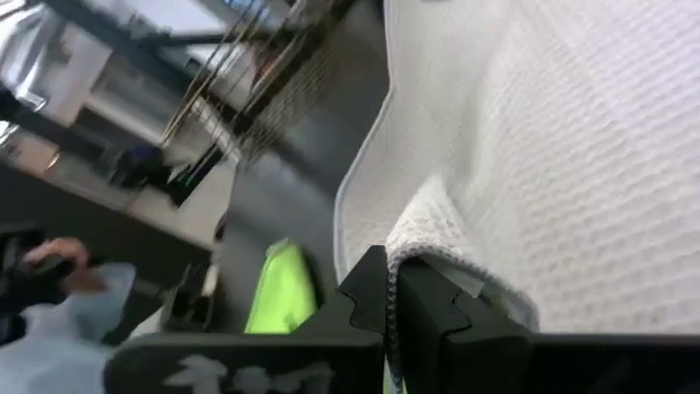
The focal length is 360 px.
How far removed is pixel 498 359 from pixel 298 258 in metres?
0.27

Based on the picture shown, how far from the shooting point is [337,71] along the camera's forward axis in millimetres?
490

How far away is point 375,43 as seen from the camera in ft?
1.45

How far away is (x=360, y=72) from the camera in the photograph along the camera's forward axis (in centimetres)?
43.0

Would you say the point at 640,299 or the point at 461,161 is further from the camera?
the point at 461,161

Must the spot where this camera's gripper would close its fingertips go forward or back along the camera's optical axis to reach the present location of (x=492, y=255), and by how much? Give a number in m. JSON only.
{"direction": "forward", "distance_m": 0.074}

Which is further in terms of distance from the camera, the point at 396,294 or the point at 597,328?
the point at 597,328

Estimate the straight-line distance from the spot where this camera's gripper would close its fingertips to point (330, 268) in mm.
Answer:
179

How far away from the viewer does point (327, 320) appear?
62 millimetres

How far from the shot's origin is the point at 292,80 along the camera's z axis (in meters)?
0.64

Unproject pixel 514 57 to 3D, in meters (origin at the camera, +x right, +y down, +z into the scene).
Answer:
(0.113, -0.097, 0.242)

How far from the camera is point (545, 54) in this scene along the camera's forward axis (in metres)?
0.22

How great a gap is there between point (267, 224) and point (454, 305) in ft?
1.20

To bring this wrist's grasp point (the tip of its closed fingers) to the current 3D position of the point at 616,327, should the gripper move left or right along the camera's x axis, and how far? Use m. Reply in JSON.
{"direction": "right", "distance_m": 0.089}

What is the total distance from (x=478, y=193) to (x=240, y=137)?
1.851 feet

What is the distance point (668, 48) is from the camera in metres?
0.17

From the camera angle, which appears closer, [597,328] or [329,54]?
[597,328]

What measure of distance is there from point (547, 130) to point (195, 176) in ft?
2.43

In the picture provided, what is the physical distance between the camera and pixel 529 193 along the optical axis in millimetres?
186

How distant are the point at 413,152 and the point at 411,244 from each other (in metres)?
0.19

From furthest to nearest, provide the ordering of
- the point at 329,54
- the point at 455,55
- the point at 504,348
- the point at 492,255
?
the point at 329,54 → the point at 455,55 → the point at 492,255 → the point at 504,348

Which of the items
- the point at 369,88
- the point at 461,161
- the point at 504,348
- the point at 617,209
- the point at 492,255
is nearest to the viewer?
the point at 504,348

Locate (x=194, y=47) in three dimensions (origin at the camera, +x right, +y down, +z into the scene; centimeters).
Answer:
(-27.4, -26.3, 61.3)

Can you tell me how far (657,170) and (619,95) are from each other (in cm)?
4.9

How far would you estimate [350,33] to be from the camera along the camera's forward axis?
53.3cm

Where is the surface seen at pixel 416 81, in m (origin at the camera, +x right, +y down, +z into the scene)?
(0.059, -0.106, 0.321)

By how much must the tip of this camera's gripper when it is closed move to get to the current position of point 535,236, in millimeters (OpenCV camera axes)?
(79, 0, 62)
